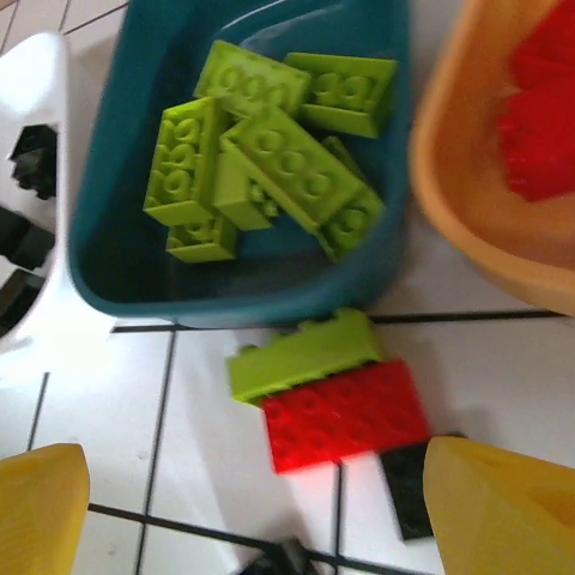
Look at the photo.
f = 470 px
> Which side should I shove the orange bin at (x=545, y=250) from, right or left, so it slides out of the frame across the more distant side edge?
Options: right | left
right
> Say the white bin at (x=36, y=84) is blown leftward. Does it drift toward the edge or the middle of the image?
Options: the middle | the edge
the edge
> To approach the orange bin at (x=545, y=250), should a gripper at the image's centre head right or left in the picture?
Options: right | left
right
